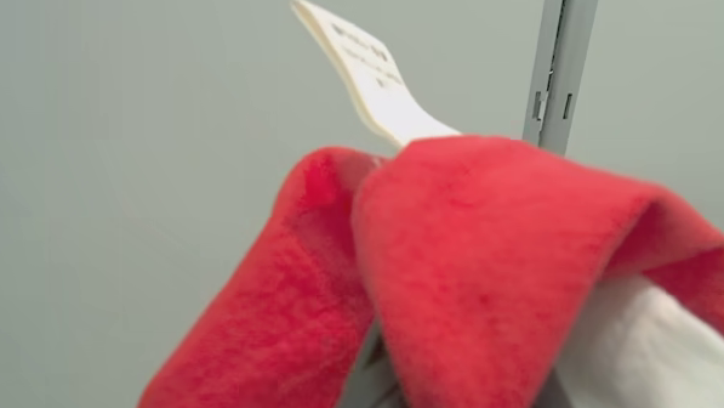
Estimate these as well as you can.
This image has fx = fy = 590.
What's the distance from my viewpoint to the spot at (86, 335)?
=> around 67.7 cm
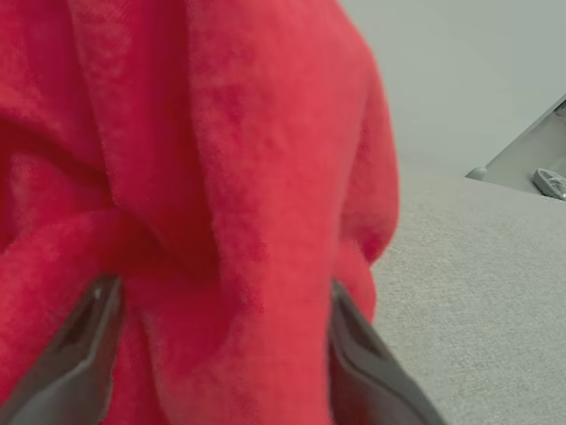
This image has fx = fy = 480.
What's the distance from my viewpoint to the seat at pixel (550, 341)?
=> around 37.3 cm
